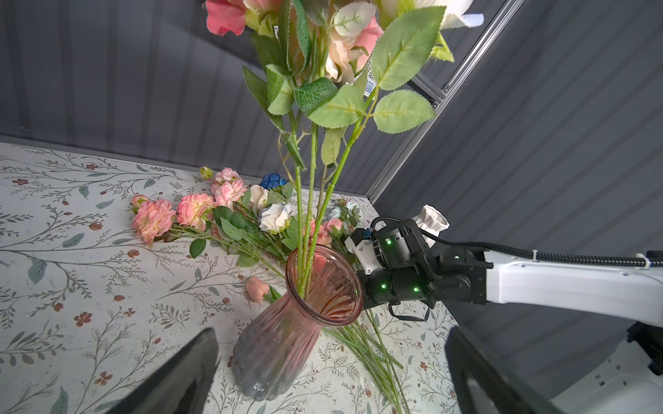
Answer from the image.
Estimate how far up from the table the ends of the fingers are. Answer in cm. The tips are 31.8 centimetres up.
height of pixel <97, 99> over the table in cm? Its height is 9.2 centimetres.
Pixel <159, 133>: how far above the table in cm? Its height is 5.2 centimetres.
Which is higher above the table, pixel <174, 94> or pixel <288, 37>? It's pixel <288, 37>.
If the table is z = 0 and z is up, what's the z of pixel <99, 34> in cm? It's 20.6 centimetres up.
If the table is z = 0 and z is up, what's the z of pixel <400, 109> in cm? Its height is 38.7 centimetres.
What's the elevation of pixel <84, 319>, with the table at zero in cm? It's 0.0 centimetres up.
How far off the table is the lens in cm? The camera is at 40.1 centimetres.
